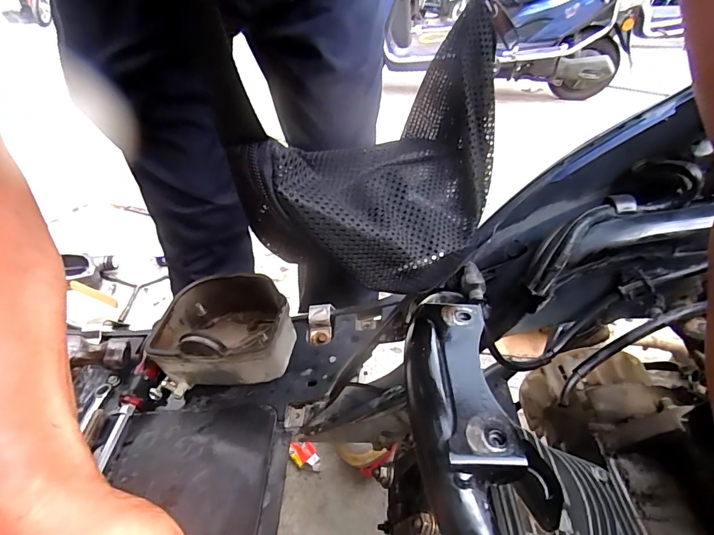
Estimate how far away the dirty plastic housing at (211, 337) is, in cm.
43.2
